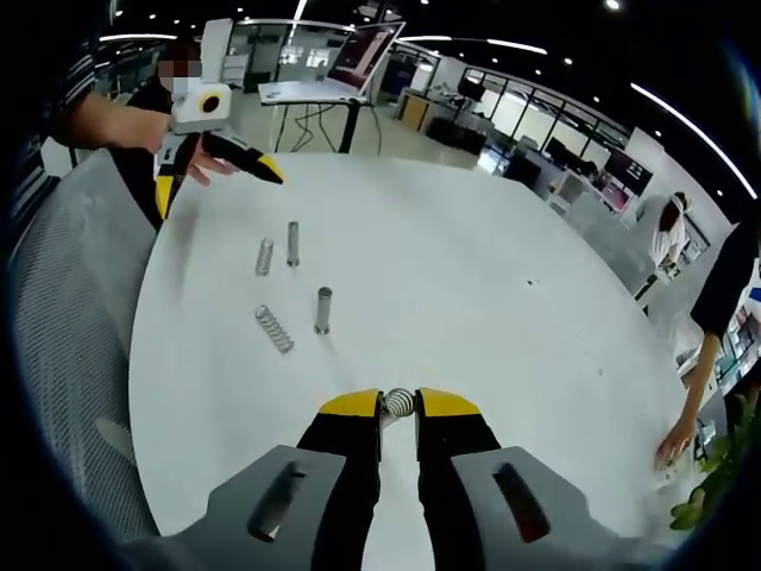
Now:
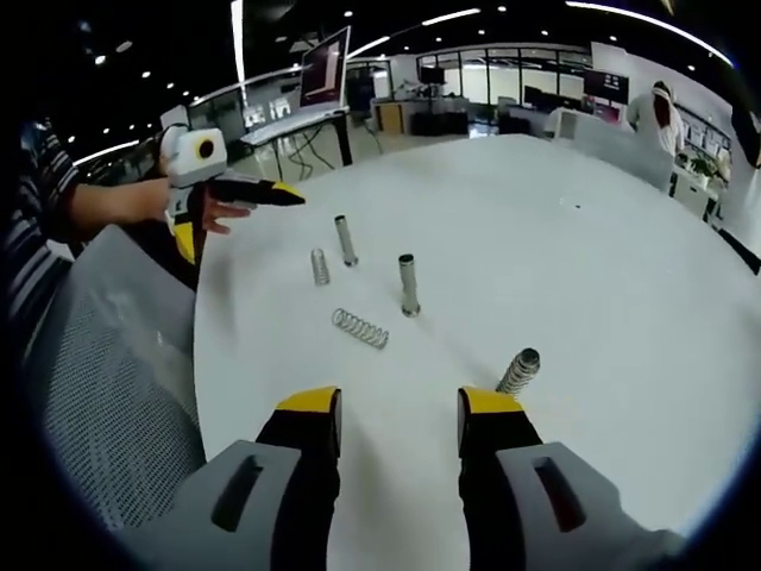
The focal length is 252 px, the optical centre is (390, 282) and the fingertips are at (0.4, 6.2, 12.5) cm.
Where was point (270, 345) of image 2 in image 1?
[202, 315]
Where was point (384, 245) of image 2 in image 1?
[328, 256]
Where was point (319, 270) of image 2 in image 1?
[263, 259]
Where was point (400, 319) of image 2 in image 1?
[309, 333]
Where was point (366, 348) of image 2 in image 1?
[274, 349]
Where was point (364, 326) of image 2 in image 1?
[277, 329]
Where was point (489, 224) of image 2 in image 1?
[433, 271]
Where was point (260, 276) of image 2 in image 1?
[217, 241]
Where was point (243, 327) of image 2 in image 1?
[187, 288]
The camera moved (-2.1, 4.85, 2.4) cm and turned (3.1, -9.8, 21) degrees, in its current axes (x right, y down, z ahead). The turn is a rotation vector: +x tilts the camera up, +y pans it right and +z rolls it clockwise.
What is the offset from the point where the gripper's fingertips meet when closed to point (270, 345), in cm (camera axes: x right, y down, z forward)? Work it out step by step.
Same point in image 1: (202, 315)
Lens distortion: too large to triangulate
Depth ≈ 20.5 cm
Right of the camera ≈ -10.9 cm
Down from the camera ≈ 5.8 cm
Offset = (right, down, depth) − fingertips = (-10.9, 5.8, 20.5) − (0.4, 6.2, 12.5) = (-11.3, -0.4, 8.0) cm
Between the fingers? no
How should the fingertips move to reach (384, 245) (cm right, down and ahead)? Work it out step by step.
Same point in image 1: (328, 256)
Lens distortion: small
With the camera's turn undone = (328, 256) rotated by (-3.1, 9.8, -21) degrees = (369, 286)
Parallax in y = 286 − 245 = 41 px
Pixels from centre = 286 − 282 = 4 px
Depth = (focal length × move down − pixels from centre × move ahead) ÷ parallax = (252 × 4.85 − 4 × 2.4) ÷ 41 = (1222.2 − 9.6) ÷ 41 = 1212.6 ÷ 41 = 29.6 cm
Right of the camera = (x − centre x) × depth ÷ focal length = (384 − 390) × 29.6 ÷ 252 = -0.7 cm
Down from the camera = (y − centre y) × depth ÷ focal length = (245 − 282) × 29.6 ÷ 252 = -4.3 cm
Offset = (right, down, depth) − fingertips = (-0.7, -4.3, 29.6) − (0.4, 6.2, 12.5) = (-1.1, -10.5, 17.1) cm
Between the fingers? no
